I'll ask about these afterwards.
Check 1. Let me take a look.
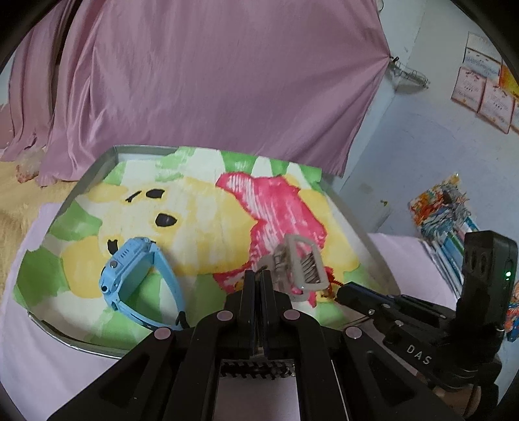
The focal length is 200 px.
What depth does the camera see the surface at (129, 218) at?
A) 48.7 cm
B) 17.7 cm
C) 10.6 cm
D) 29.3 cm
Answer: B
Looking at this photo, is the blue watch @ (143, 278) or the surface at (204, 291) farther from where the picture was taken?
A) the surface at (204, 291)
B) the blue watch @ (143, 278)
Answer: A
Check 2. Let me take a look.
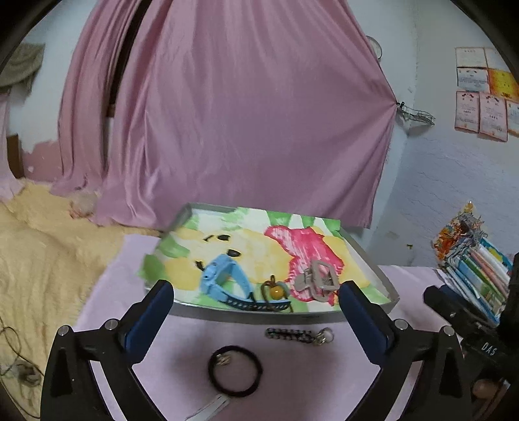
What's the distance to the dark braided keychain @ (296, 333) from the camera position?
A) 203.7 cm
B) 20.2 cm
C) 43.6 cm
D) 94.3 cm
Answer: B
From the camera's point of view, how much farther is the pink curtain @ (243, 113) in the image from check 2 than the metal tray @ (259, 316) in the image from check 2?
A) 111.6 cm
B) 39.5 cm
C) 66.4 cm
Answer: C
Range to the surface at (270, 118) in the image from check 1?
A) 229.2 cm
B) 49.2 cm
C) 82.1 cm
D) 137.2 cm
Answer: C
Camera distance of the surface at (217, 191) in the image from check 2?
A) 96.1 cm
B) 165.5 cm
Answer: A
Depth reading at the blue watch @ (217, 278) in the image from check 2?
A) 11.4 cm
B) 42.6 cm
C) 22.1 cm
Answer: C
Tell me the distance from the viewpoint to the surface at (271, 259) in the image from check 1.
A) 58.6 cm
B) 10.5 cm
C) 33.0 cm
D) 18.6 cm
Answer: D
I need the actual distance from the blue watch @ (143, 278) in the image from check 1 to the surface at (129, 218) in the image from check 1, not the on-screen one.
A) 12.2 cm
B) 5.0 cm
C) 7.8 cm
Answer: C
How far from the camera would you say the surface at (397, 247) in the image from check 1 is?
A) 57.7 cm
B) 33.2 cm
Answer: B
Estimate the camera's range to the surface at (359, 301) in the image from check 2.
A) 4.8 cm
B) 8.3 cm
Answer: B
